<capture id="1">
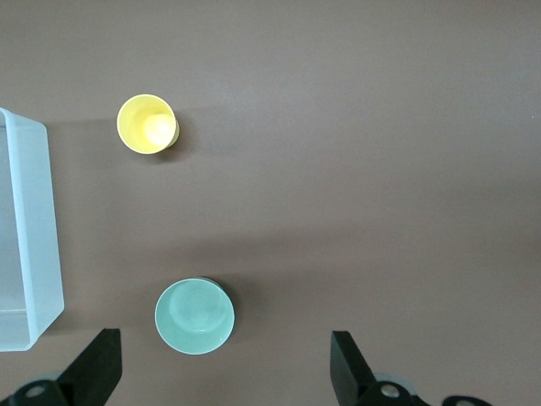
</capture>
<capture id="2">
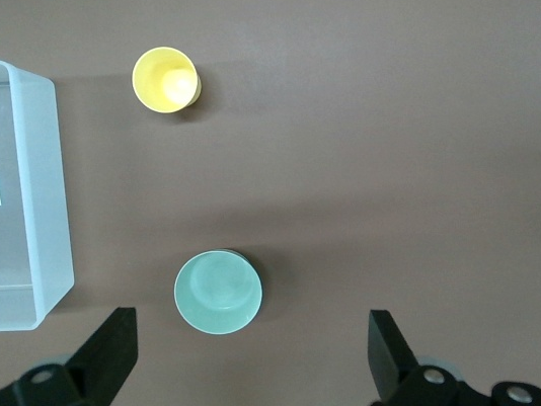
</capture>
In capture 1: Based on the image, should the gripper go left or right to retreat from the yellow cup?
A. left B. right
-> B.
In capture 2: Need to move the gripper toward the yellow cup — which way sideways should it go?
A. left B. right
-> A.
